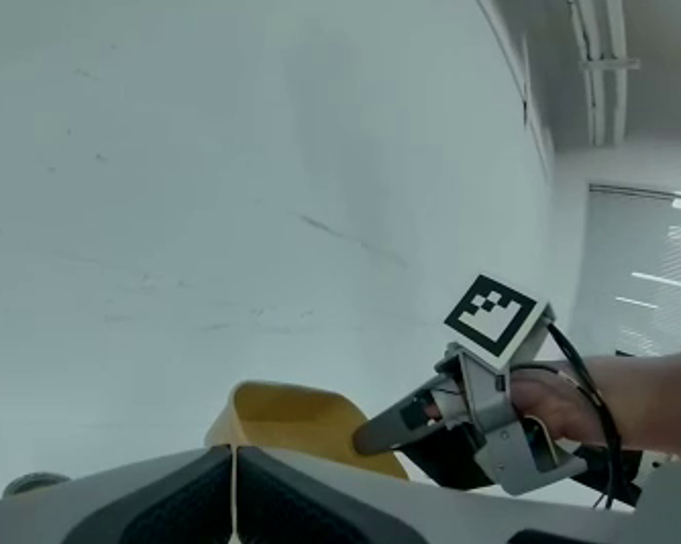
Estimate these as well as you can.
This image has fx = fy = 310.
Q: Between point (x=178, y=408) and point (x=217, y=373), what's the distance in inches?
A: That's roughly 2.7 inches.
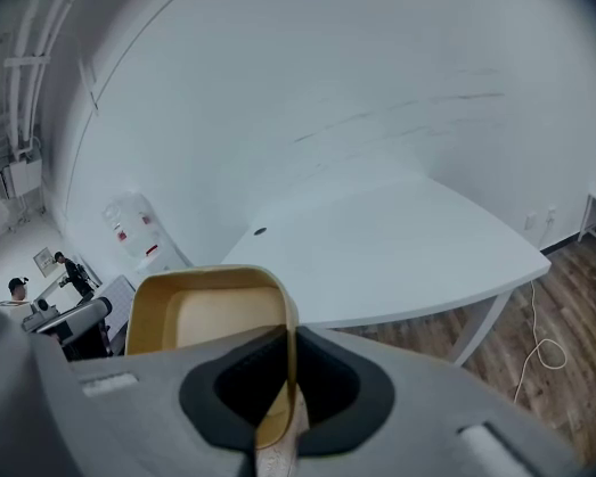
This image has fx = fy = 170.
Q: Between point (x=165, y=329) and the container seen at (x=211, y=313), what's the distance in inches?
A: That's roughly 2.4 inches.
